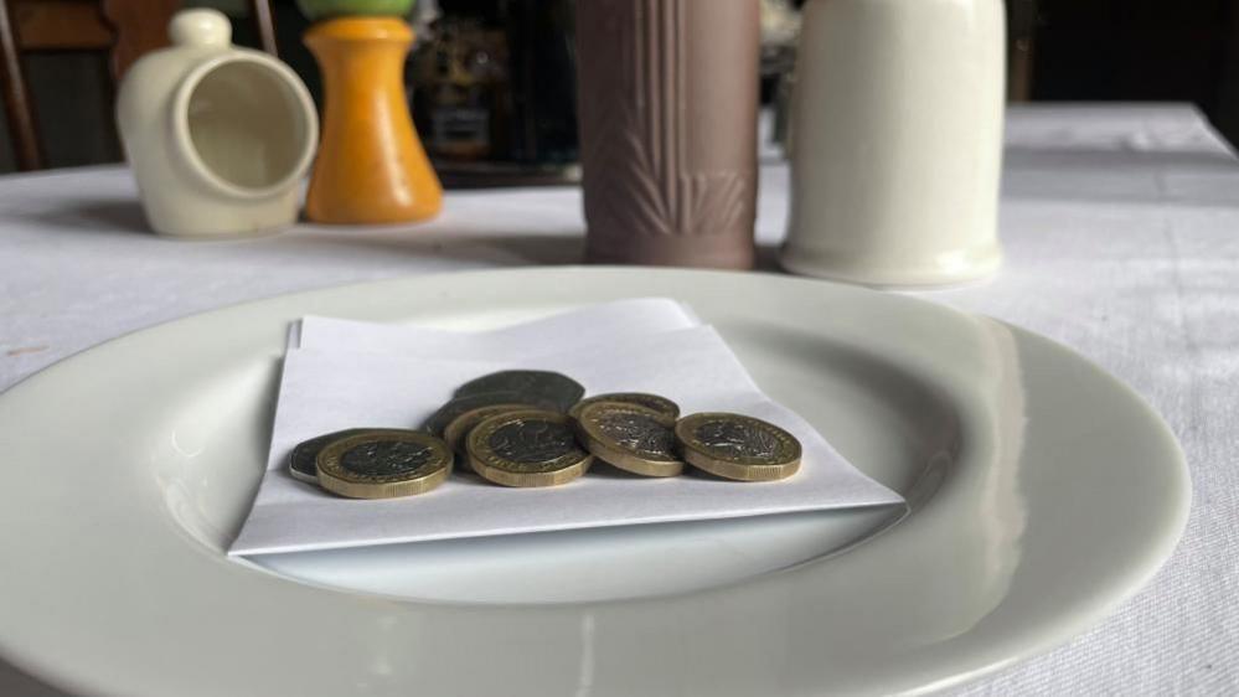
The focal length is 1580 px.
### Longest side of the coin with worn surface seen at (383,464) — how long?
about 0.9 in

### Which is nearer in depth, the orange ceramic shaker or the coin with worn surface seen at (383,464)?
the coin with worn surface

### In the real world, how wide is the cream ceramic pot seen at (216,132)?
about 2.8 in

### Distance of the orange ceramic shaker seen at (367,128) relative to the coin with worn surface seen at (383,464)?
about 10.0 in

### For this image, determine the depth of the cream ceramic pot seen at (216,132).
about 20.8 in

